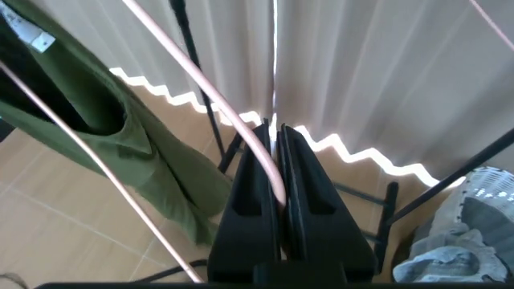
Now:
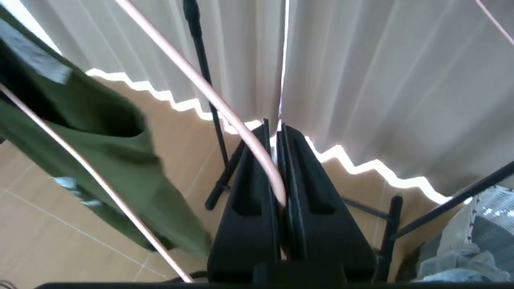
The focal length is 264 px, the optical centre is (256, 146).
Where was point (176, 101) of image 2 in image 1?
[172, 95]
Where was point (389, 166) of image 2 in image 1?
[385, 154]
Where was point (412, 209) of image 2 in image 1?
[408, 194]
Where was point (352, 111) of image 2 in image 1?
[345, 99]
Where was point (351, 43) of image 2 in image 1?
[340, 29]
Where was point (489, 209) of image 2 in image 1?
[481, 191]
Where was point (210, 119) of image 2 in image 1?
[205, 111]
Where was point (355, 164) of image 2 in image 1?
[350, 153]
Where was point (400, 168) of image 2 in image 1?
[395, 156]
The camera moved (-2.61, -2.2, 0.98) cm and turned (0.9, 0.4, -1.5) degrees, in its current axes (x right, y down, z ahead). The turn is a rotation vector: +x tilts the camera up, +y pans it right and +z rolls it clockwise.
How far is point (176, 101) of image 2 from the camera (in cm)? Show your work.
In image 1: (172, 95)
Lens distortion: small
Corrected for the turn = (172, 95) rotated by (-0.9, -0.4, 1.5) degrees = (172, 97)
Disparity in x = 172 - 176 = -4 px, too small to triangulate
Depth ~ 128.9 cm
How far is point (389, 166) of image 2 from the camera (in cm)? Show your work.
In image 1: (385, 154)
Lens distortion: small
Corrected for the turn = (385, 154) rotated by (-0.9, -0.4, 1.5) degrees = (383, 161)
Disparity in x = 383 - 389 = -6 px, too small to triangulate
Depth ~ 113.4 cm
